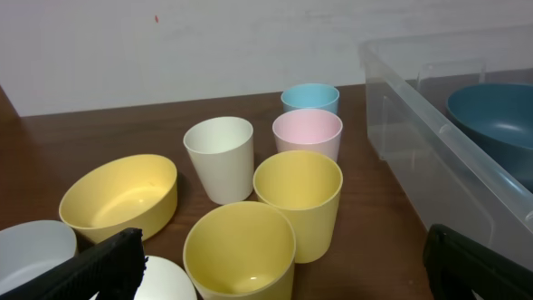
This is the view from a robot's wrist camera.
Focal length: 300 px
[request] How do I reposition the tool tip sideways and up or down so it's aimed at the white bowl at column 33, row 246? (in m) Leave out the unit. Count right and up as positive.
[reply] [-0.24, -0.15]
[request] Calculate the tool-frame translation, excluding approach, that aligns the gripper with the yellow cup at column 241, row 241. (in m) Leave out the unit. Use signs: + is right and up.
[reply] [-0.03, -0.11]
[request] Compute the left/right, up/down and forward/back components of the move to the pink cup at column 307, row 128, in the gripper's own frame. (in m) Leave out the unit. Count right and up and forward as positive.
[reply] [0.03, -0.07, 0.25]
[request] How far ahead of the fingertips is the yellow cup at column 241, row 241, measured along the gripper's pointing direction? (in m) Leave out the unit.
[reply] 0.11
